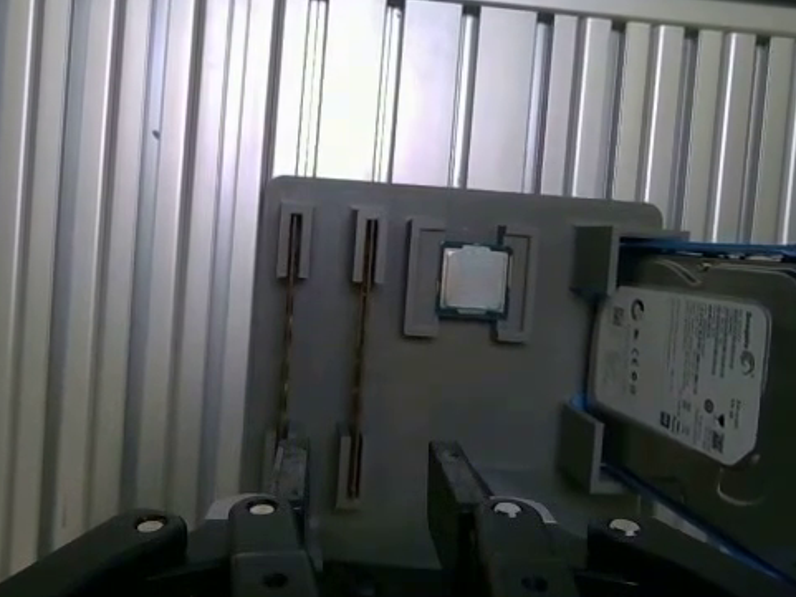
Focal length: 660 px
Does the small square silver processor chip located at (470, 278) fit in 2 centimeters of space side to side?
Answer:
Nope.
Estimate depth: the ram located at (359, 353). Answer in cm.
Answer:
33 centimeters.
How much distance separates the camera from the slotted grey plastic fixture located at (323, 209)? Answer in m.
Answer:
0.33 meters.
